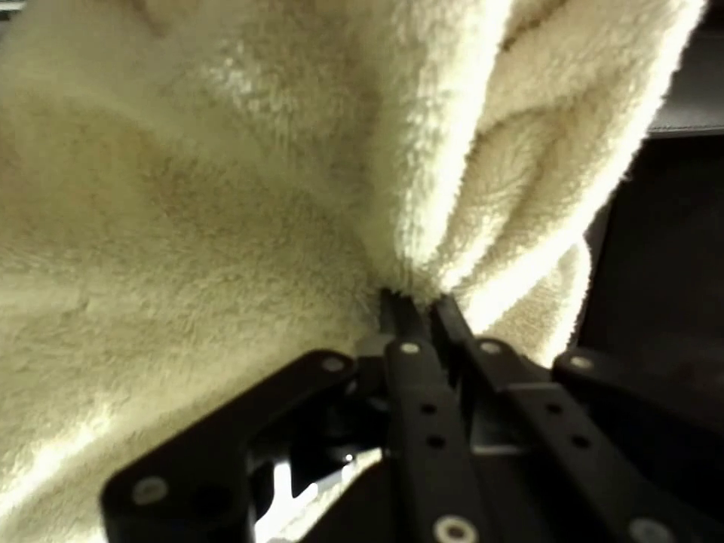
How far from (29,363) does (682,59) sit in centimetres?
66.4

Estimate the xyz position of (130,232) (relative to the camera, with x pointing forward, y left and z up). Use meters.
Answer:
(0.162, 0.070, 0.012)

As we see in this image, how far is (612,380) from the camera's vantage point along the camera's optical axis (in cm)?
11.8

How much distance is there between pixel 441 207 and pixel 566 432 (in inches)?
2.79

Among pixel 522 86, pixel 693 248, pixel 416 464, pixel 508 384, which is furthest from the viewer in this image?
pixel 693 248

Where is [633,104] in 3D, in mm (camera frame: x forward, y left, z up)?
(145, -68, 42)

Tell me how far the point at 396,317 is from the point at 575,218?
0.183 feet

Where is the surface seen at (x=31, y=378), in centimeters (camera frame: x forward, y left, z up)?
(16.2, 10.1, -3.3)

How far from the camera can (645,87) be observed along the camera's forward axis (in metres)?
0.144

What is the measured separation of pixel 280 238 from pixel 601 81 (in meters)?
0.095

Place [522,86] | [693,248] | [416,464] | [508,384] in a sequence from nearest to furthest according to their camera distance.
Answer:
[416,464] < [508,384] < [522,86] < [693,248]

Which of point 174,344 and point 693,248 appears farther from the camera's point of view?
point 693,248

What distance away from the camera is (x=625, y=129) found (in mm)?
147

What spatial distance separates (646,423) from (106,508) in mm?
99

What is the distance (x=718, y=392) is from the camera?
879mm

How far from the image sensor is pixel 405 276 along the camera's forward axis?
0.158m

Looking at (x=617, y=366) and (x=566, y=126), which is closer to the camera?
(x=617, y=366)

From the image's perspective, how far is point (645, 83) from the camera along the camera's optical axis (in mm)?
143

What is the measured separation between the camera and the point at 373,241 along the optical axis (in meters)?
0.160

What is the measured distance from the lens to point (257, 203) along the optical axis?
0.163 meters

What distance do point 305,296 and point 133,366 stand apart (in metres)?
0.056

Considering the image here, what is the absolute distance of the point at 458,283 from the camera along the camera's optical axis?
16.3 cm
